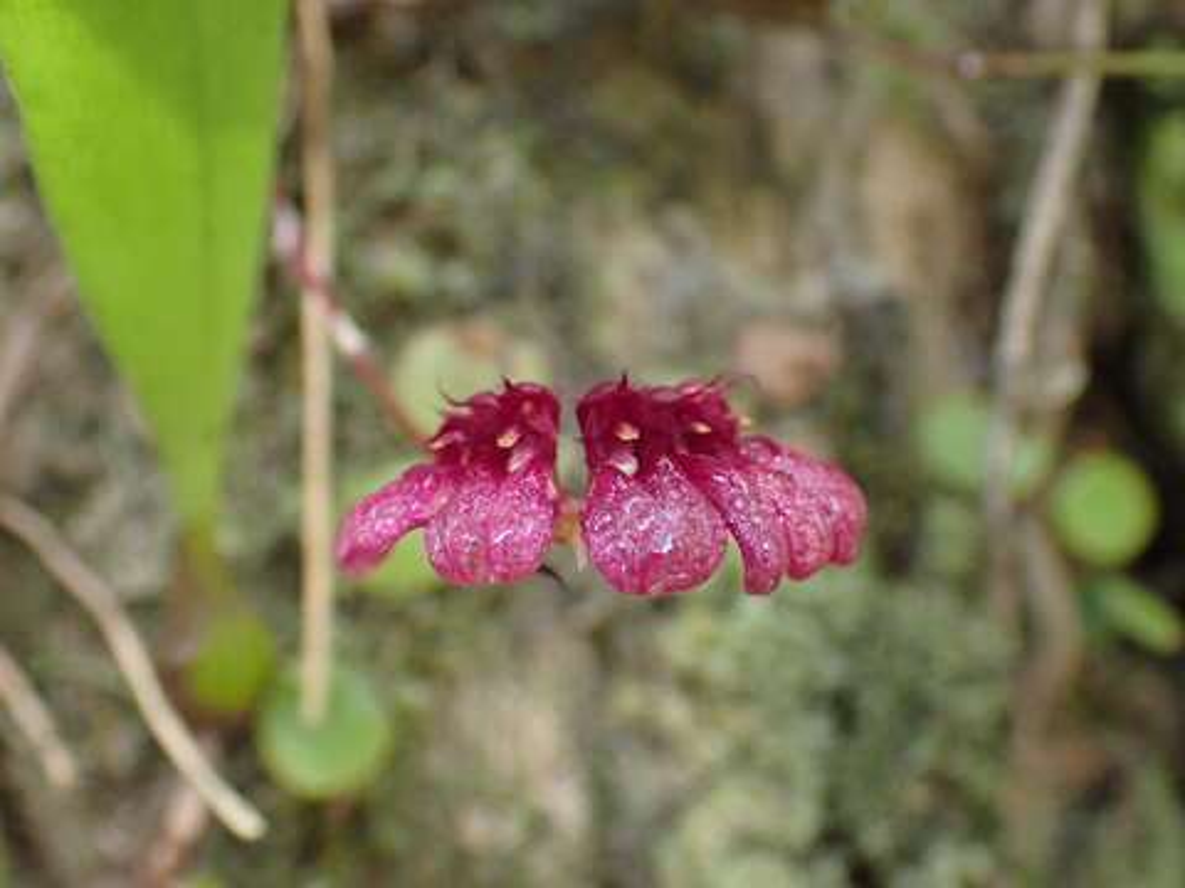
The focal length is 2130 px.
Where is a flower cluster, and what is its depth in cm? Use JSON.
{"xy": [625, 501], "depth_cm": 7.0}
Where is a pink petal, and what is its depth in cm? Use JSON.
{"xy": [650, 531], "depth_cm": 6.9}
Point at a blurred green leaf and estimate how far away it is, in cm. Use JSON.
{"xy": [460, 366], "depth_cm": 9.8}
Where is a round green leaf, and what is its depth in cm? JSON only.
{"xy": [324, 741], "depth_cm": 9.2}
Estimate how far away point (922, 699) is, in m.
0.106
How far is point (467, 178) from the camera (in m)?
0.108
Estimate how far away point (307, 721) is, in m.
0.093
